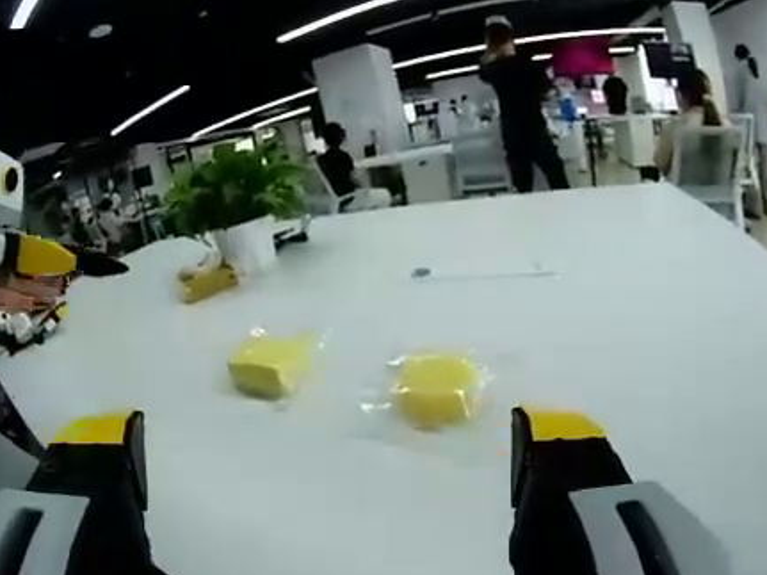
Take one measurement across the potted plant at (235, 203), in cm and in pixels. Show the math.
Actual size ≈ 28.2 cm
Edges: (213, 238), (275, 142)
Apparent size = sqrt((275 - 213)^2 + (238 - 142)^2) = 114 px
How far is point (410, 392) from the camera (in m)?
0.320
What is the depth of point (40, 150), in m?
4.372
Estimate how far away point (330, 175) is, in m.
3.210
